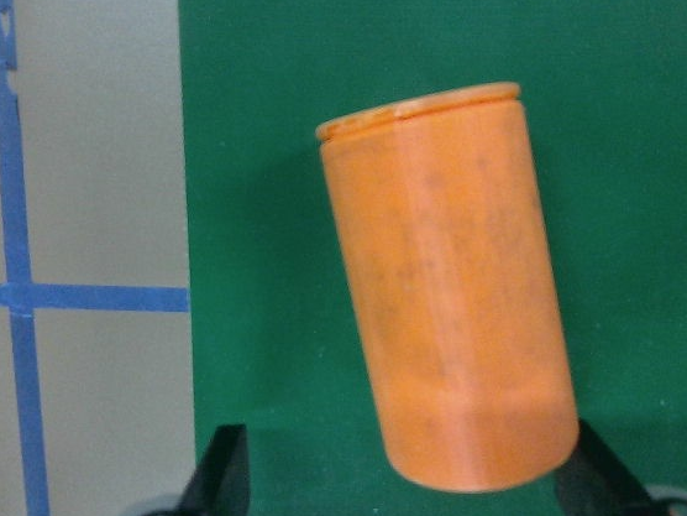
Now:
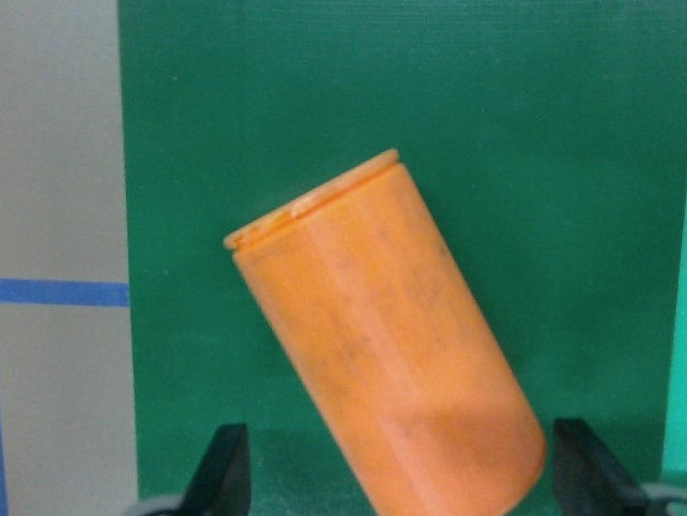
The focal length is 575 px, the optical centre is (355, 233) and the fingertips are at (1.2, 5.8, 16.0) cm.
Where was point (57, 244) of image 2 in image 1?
[100, 248]
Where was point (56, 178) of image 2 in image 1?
[99, 182]
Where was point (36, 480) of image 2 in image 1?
[77, 487]
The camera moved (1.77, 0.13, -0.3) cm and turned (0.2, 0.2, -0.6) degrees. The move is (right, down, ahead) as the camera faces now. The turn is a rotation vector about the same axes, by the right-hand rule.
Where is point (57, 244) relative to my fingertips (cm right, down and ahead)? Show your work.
Match in image 1: (100, 248)
Lens distortion: small
Without the rotation = (100, 248) rotated by (-0.2, -0.2, 0.6) degrees = (97, 247)
Parallax in x = 97 - 57 = 40 px
Pixels from centre = 97 - 355 = -258 px
Depth = (focal length * move right - pixels from centre * move ahead) / parallax = (575 * 1.77 - (-258) * (-0.3)) / 40 = (1017.75 - 77.4) / 40 = 940.35 / 40 = 23.5 cm
Right of the camera = (x - centre x) * depth / focal length = (57 - 355) * 23.5 / 575 = -12.2 cm
Down from the camera = (y - centre y) * depth / focal length = (244 - 233) * 23.5 / 575 = 0.4 cm
Offset = (right, down, depth) - fingertips = (-12.2, 0.4, 23.5) - (1.2, 5.8, 16.0) = (-13.4, -5.4, 7.5) cm
Between the fingers? no
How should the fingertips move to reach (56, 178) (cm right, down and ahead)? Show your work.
Match in image 1: (99, 182)
Lens distortion: small
Without the rotation = (99, 182) rotated by (-0.2, -0.2, 0.6) degrees = (97, 181)
Parallax in x = 97 - 56 = 41 px
Pixels from centre = 97 - 355 = -258 px
Depth = (focal length * move right - pixels from centre * move ahead) / parallax = (575 * 1.77 - (-258) * (-0.3)) / 41 = (1017.75 - 77.4) / 41 = 940.35 / 41 = 22.9 cm
Right of the camera = (x - centre x) * depth / focal length = (56 - 355) * 22.9 / 575 = -11.9 cm
Down from the camera = (y - centre y) * depth / focal length = (178 - 233) * 22.9 / 575 = -2.2 cm
Offset = (right, down, depth) - fingertips = (-11.9, -2.2, 22.9) - (1.2, 5.8, 16.0) = (-13.1, -8.0, 6.9) cm
Between the fingers? no
